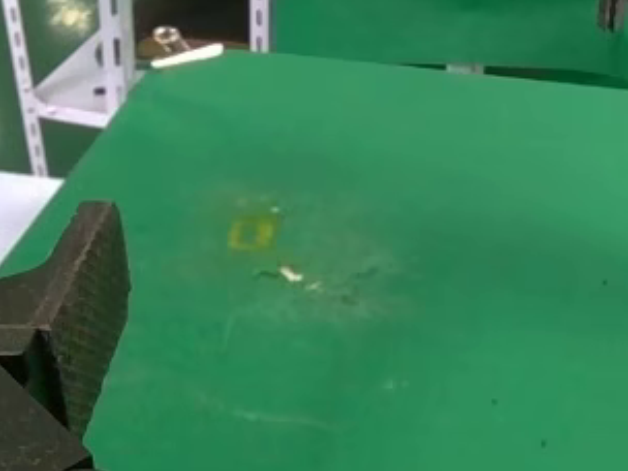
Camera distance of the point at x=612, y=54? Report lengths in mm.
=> 1265 millimeters or so.
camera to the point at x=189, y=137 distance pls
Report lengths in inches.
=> About 28.6 inches from the camera.
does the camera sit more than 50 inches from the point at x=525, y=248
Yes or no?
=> No
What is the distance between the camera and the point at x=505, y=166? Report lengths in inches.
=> About 28.0 inches.
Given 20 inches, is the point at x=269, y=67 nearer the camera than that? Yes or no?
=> No
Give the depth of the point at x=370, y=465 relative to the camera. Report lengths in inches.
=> The camera is 19.2 inches from the point at x=370, y=465.
